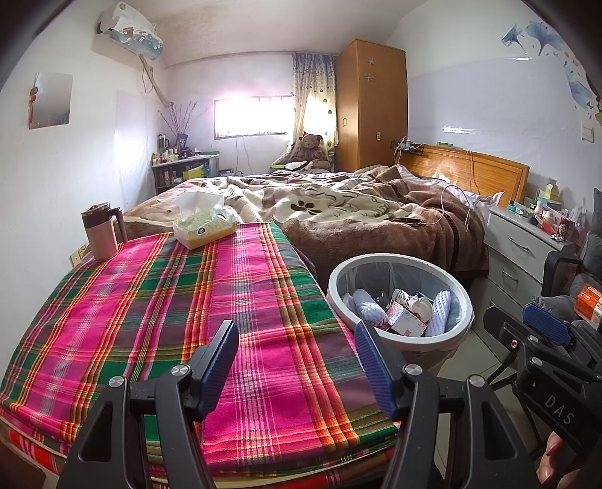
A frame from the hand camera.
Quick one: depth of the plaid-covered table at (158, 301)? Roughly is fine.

Roughly 31 cm

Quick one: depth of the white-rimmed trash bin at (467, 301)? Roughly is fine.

Roughly 30 cm

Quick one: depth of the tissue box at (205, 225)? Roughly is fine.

Roughly 47 cm

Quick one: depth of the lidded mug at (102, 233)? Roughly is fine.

Roughly 41 cm

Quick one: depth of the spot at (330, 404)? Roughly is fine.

Roughly 18 cm

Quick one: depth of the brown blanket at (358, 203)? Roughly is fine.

Roughly 98 cm

